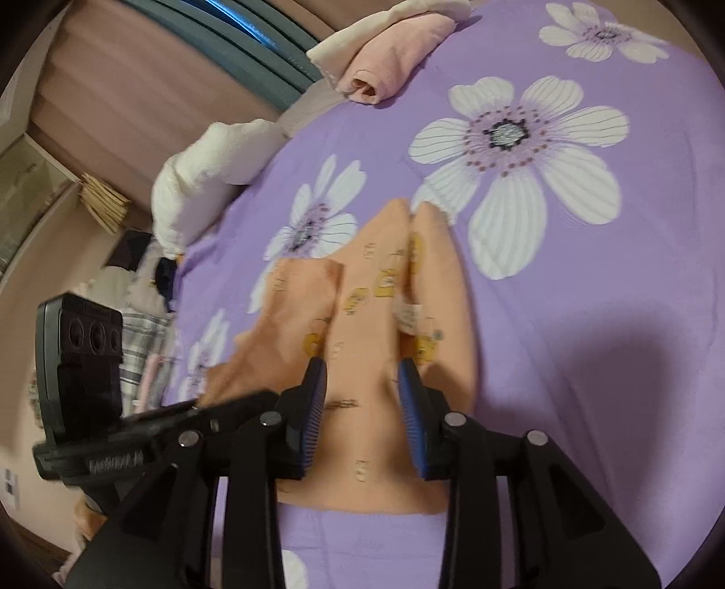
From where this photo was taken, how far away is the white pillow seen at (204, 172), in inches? Roughly 17.4 in from the viewpoint.
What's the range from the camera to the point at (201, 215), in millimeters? It's 555 mm away.
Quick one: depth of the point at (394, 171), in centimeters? I'd say 29.0 cm.
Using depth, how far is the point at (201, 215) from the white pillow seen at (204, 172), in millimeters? About 142 mm.
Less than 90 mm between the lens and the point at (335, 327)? no
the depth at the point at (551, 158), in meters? The camera is 0.157 m from the point at (551, 158).
